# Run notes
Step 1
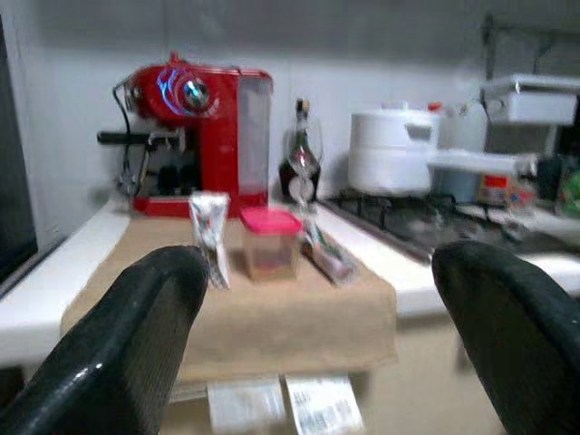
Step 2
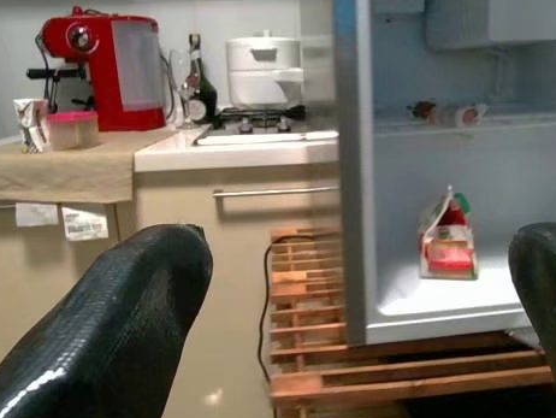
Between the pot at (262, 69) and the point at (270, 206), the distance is 381 mm.
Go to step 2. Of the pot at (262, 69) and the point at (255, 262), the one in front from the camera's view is the point at (255, 262).
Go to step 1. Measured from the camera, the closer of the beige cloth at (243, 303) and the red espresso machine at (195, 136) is the beige cloth.
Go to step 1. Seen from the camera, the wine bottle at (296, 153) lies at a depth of 831 mm.
